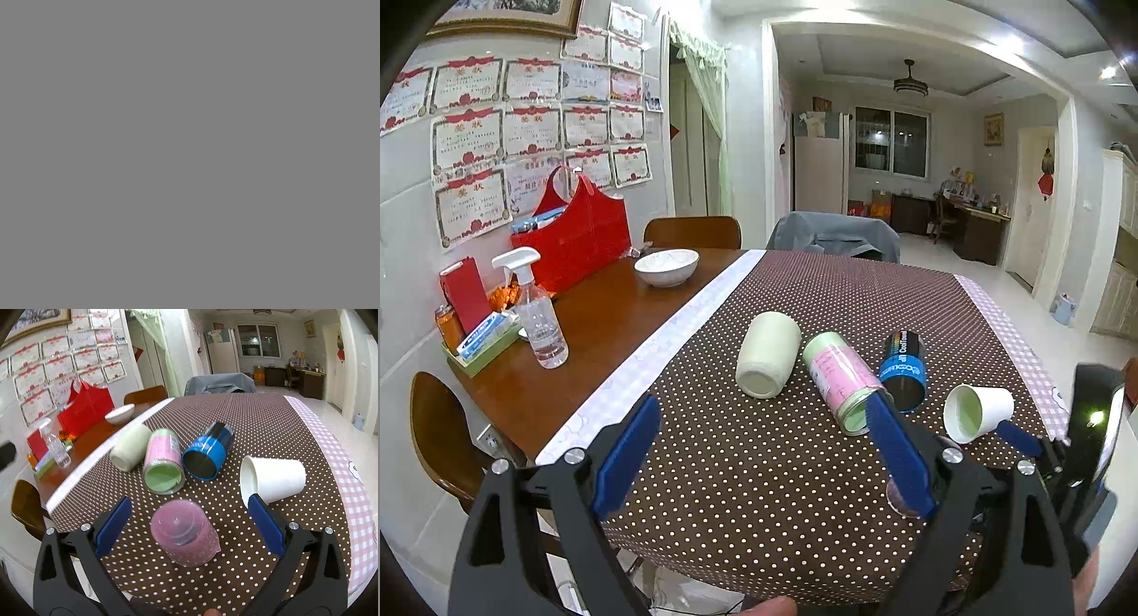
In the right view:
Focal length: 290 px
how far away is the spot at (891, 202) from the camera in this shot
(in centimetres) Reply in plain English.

Looking through the camera, the spot at (891, 202) is about 432.6 cm away.

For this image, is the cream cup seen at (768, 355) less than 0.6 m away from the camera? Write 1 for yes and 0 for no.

1

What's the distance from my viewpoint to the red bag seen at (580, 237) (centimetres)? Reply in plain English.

From the viewpoint of this photo, the red bag seen at (580, 237) is 74.8 cm away.

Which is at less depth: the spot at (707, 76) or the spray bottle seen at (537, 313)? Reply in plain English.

Looking at the spot at (707, 76) and the spray bottle seen at (537, 313), what sits nearer the lens is the spray bottle seen at (537, 313).

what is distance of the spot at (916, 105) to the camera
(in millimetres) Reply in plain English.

Measured from the camera, the spot at (916, 105) is 3518 mm away.

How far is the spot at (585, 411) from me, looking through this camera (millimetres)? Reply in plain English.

The spot at (585, 411) sits 341 mm from the camera.

